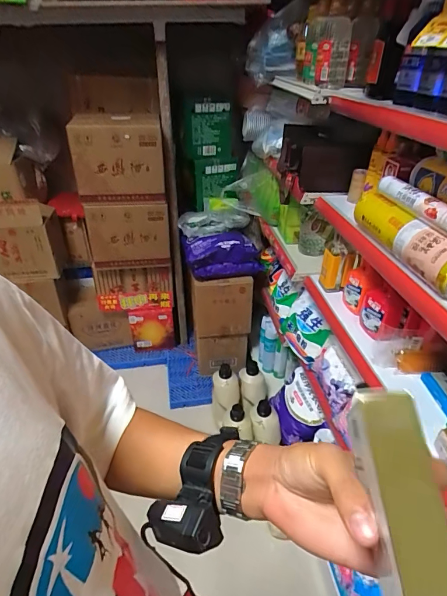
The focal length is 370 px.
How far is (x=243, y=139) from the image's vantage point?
1.746 metres

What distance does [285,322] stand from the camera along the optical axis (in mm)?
1583

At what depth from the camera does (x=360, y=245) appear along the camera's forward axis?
3.322 feet

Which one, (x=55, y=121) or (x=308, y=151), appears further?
(x=55, y=121)

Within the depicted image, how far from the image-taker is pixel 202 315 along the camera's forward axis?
1.886m

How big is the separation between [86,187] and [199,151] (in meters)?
0.577

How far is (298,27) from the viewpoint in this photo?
1.062 m

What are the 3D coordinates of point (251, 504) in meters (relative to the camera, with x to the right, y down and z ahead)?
(0.023, 0.170, 0.308)

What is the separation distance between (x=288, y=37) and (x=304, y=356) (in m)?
1.082

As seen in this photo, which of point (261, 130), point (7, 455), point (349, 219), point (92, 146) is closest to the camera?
point (7, 455)

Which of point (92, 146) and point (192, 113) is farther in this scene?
point (192, 113)

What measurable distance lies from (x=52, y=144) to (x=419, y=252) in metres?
1.738

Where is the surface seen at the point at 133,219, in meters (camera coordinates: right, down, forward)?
(-0.417, -0.363, 1.729)

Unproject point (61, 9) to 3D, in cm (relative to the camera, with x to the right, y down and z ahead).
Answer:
(-51.7, -92.1, 119.3)

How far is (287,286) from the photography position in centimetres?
164.5

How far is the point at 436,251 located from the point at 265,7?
100.2cm

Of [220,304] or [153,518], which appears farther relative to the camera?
[220,304]

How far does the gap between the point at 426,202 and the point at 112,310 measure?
170.9 centimetres

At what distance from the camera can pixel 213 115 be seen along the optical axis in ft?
5.536

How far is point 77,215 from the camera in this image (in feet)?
6.224

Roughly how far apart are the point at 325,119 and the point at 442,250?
747mm

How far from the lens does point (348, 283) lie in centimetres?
120.5

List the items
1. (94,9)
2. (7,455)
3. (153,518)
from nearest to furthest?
(7,455) < (153,518) < (94,9)
